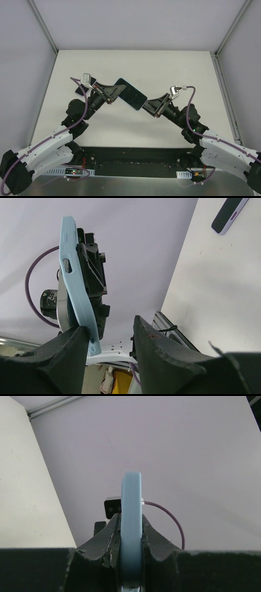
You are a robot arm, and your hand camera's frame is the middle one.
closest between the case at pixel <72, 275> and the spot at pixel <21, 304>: The case at pixel <72, 275>.
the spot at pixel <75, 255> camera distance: 15.0 cm.
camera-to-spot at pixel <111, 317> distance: 80.2 cm.
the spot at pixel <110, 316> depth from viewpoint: 80.0 cm.
